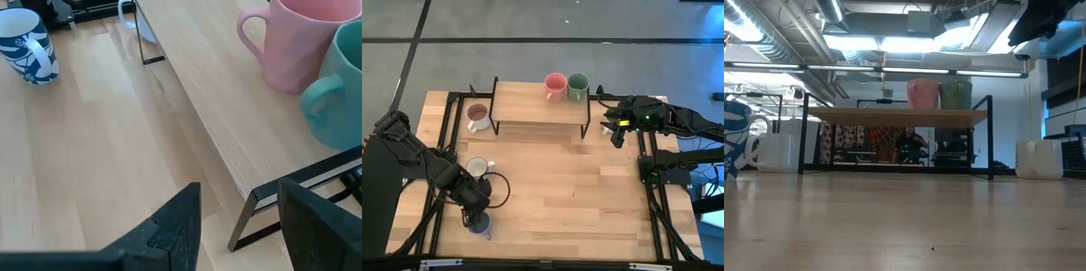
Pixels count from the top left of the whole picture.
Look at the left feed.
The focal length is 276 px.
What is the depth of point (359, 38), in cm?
24.8
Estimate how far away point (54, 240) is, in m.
0.36
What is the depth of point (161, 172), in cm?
42.3
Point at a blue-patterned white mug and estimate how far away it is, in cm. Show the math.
Pixel: (23, 46)
Edge pixels: (6, 60), (46, 28)
Size in pixels = sqrt((46 - 6)^2 + (60 - 28)^2) = 51 px
Actual size: about 8.3 cm
Distance = focal length * actual size / size in pixels = 276 * 8.3 / 51 = 44.9 cm
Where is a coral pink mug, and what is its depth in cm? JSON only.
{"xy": [304, 42], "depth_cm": 25.5}
